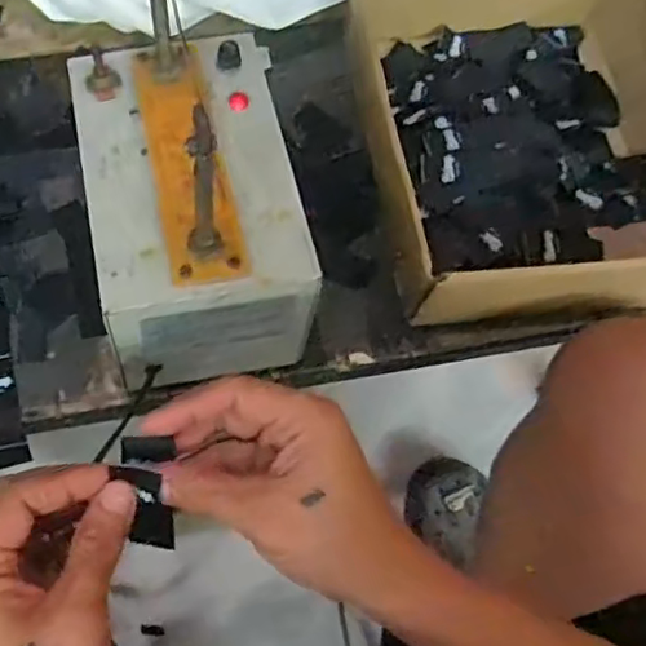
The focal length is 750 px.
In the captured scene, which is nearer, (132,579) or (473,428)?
(132,579)

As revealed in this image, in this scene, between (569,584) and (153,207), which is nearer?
(153,207)

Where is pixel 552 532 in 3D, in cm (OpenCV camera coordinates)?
(13.9, 13.2, 49.4)

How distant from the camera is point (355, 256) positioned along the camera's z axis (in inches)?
21.63

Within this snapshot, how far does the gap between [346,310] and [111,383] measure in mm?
170

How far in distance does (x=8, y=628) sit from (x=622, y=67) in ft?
1.898

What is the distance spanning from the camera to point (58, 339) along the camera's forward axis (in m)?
0.487

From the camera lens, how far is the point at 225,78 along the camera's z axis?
0.442 m

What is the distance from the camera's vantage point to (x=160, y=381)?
1.463 ft

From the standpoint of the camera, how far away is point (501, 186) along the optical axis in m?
0.546

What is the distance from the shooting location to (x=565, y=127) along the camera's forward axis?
614 millimetres

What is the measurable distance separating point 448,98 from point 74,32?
11.92 inches

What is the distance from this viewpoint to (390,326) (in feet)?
1.734

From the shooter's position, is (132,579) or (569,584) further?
(132,579)

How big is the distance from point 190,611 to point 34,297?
1.466ft

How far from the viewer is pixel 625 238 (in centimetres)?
58.3

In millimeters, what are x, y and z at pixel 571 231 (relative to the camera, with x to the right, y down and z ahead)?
(171, -64, 569)

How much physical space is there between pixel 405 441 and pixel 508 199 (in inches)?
16.35

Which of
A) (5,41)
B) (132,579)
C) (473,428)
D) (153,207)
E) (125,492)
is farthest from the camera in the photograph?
(473,428)

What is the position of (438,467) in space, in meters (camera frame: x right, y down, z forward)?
(0.122, 0.162, 0.862)

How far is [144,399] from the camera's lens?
448mm

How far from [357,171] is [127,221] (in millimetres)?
240

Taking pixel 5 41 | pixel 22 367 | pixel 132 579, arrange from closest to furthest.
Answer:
1. pixel 22 367
2. pixel 5 41
3. pixel 132 579
